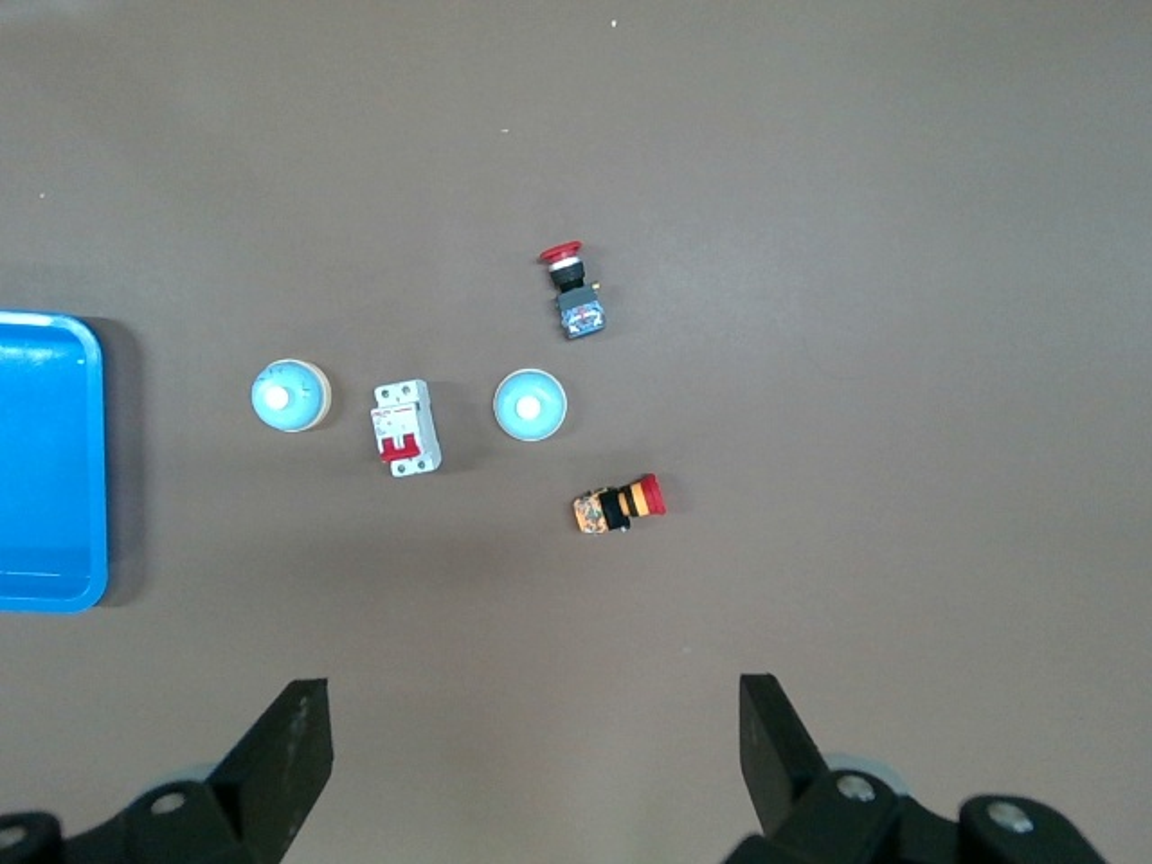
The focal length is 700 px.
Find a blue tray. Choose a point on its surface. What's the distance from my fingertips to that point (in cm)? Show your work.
Where the fingertips would meet: at (534, 688), depth ~ 16.4 cm
Blue tray: at (54, 508), depth ~ 63.1 cm
Ahead = object depth - fingertip depth = 63.1 - 16.4 = 46.7 cm
Right of the fingertips ~ -47.0 cm
Down from the fingertips ~ 0.8 cm
Total distance = sqrt(ahead**2 + right**2 + down**2) = sqrt(46.7**2 + (-47.0)**2 + 0.8**2) = 66.3 cm
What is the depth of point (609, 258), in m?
0.61
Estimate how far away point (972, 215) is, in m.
0.61
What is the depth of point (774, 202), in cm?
60.5
